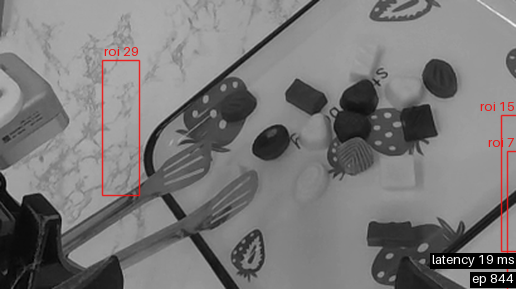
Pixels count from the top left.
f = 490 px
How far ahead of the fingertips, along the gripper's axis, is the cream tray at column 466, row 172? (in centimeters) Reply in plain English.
The cream tray at column 466, row 172 lies ahead of the gripper tips, along the gripper axis, by 19.7 cm.
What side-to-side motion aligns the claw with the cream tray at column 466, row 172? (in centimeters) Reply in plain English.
The left/right displacement of the cream tray at column 466, row 172 relative to the tool tip is 17.0 cm to the right.
